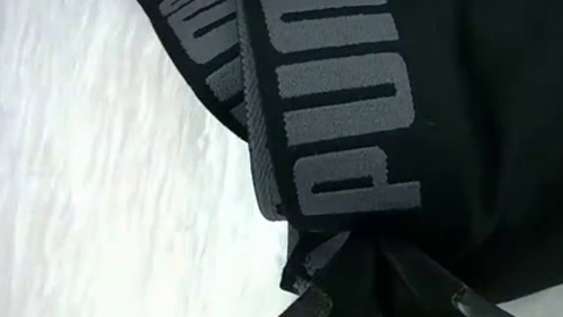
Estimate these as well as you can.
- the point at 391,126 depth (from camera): 9.6cm
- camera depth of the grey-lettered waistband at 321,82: 9.9cm
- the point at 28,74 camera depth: 18.1cm
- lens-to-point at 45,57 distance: 17.8cm
